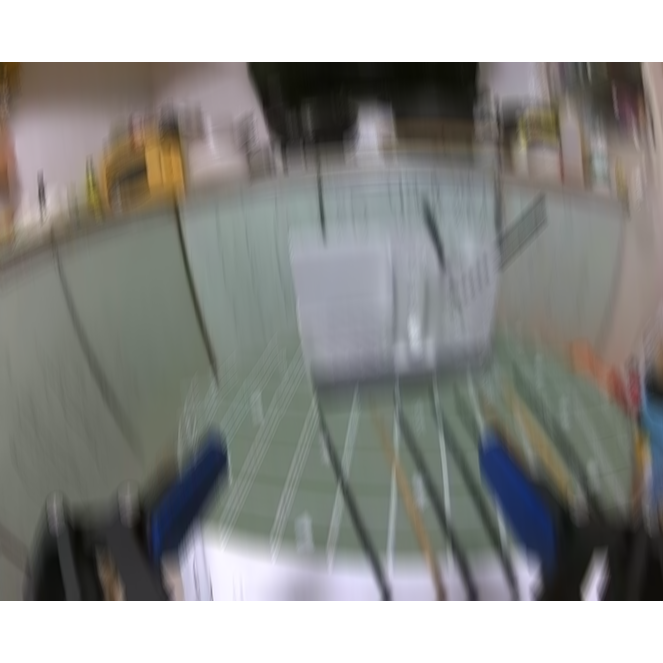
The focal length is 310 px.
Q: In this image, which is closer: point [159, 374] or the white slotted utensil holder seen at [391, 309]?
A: white slotted utensil holder seen at [391, 309]
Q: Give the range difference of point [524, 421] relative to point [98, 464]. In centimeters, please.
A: -21.3
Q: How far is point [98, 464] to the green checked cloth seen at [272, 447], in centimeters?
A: 54.8
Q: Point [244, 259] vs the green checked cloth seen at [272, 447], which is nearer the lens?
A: green checked cloth seen at [272, 447]
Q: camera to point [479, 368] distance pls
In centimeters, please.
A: 37.7
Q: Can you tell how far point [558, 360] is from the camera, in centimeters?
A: 38.7
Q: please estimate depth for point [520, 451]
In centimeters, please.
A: 25.6
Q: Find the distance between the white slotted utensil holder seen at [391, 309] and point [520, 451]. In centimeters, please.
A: 20.9
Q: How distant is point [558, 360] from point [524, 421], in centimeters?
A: 17.5
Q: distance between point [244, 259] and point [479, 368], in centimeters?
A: 69.6
